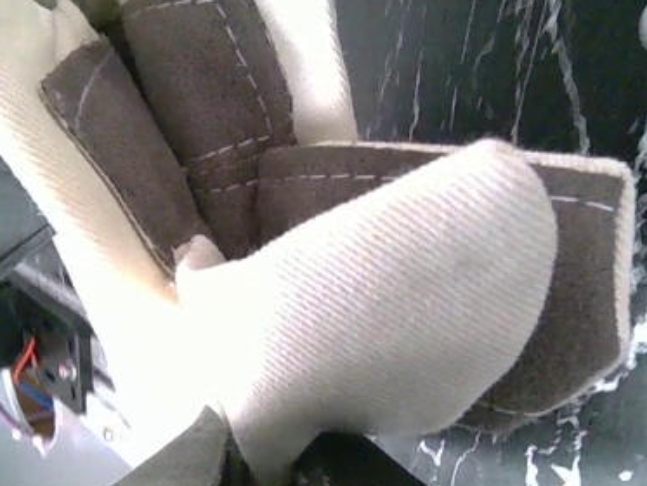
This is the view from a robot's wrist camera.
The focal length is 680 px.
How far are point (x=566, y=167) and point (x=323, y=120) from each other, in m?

around 0.053 m

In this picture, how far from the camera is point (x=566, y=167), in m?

around 0.082 m

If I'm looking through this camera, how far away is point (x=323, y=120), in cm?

around 12.4 cm

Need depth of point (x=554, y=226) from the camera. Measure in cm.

around 7.8 cm

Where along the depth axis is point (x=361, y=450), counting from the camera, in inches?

around 3.7 in

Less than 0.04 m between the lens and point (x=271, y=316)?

no

